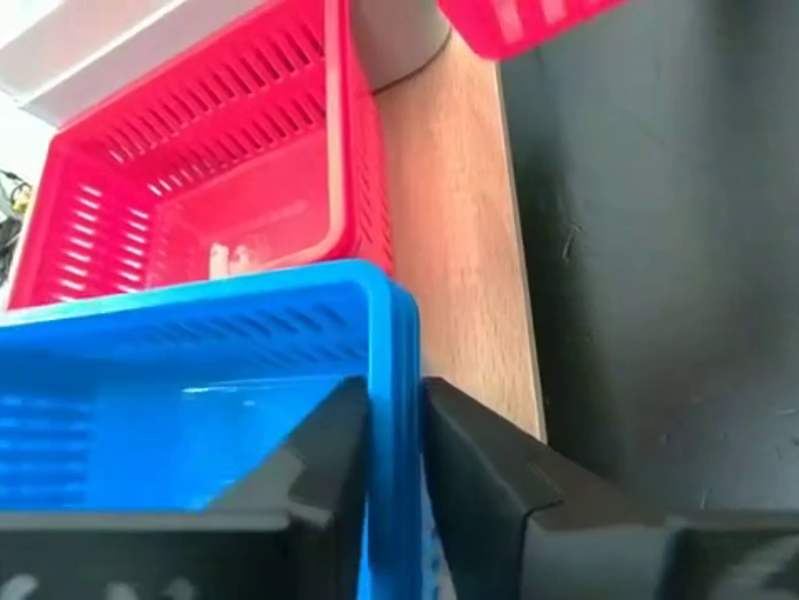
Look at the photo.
Q: Forward distance along the gripper's axis, fingertips to the blue basket at <158, 394>, in metres? Format: JSON
A: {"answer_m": 0.076}
Q: Does the blue basket at <158, 394> lie on the left-hand or right-hand side of the gripper? Format: JSON
A: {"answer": "left"}
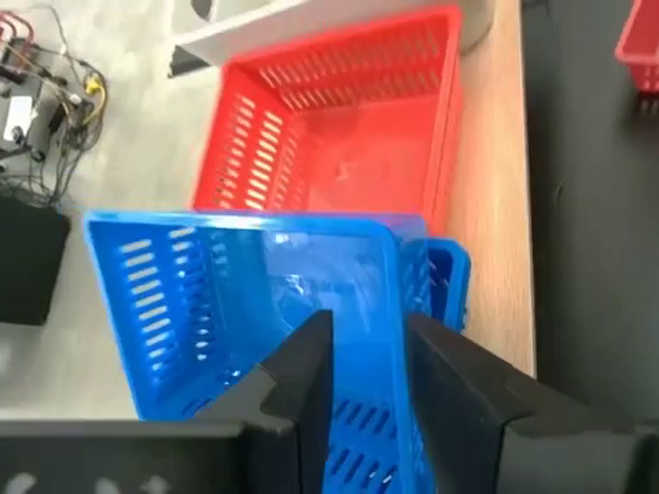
Q: Forward distance along the gripper's axis, fingertips to the blue basket at <229, 302>, in metres? Format: JSON
A: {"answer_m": 0.124}
Q: Does the blue basket at <229, 302> lie on the left-hand or right-hand side of the gripper? Format: JSON
A: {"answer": "left"}
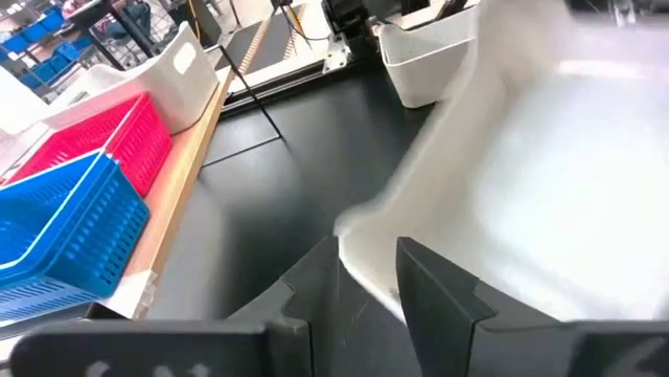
Q: Forward distance along the gripper's axis, fingertips to the blue basket at <62, 236>, in metres? Format: JSON
A: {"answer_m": 0.115}
Q: Does the blue basket at <62, 236> lie on the left-hand or right-hand side of the gripper? Format: JSON
A: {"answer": "left"}
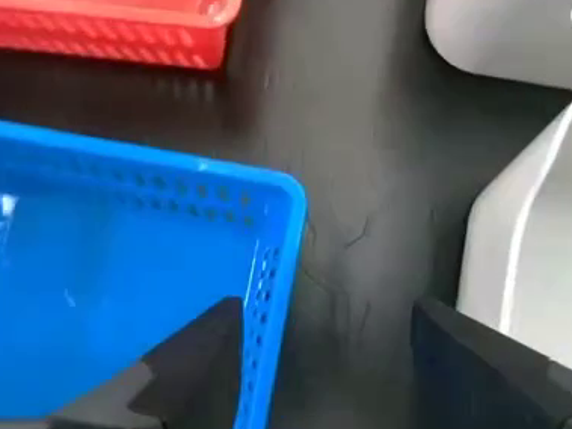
Q: Forward distance along the gripper's axis, fingertips to the blue perforated plastic basket at <41, 283>, in metres? Format: JSON
A: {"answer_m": 0.073}
Q: Does the blue perforated plastic basket at <41, 283> lie on the left-hand or right-hand side of the gripper? Format: JSON
A: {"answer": "left"}
